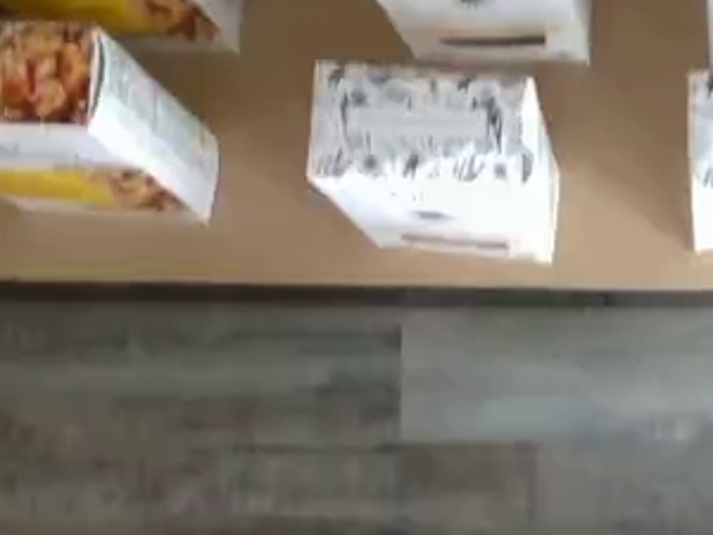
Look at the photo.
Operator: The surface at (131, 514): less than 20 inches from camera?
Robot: no
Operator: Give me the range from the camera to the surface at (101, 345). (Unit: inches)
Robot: 42.9
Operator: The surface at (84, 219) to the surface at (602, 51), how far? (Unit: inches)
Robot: 14.8
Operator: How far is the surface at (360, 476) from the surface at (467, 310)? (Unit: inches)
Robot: 5.6
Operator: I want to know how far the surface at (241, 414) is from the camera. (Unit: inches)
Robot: 41.5
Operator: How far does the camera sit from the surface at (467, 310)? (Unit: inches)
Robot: 40.5
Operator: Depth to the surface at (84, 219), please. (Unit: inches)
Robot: 40.5
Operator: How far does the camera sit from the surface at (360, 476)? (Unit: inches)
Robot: 40.3
